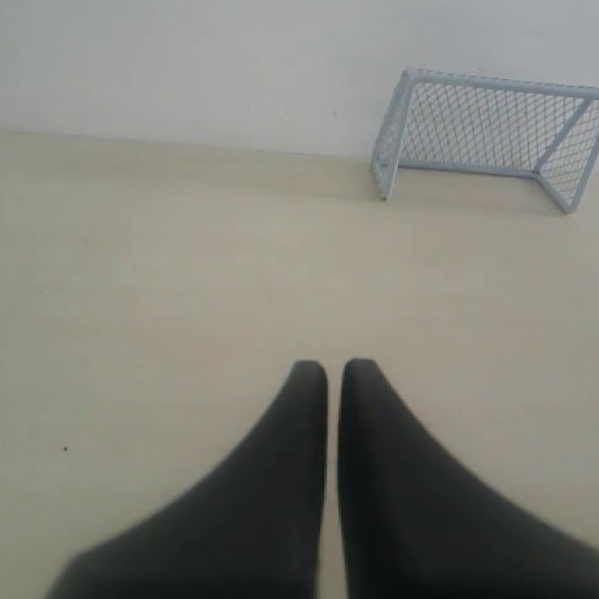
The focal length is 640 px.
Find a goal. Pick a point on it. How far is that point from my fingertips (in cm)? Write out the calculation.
Where the fingertips would meet: at (344, 436), depth ≈ 12.0 cm
Goal: at (489, 135), depth ≈ 68.5 cm
Forward = object depth - fingertip depth = 68.5 - 12.0 = 56.5 cm
Right of the fingertips ≈ 16.3 cm
Down from the fingertips ≈ -17.3 cm
Distance = √(forward² + right² + down²) = √(56.5² + 16.3² + (-17.3)²) = 61.3 cm
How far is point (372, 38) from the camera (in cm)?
62.8
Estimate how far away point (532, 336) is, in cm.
45.8
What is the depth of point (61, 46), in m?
0.598
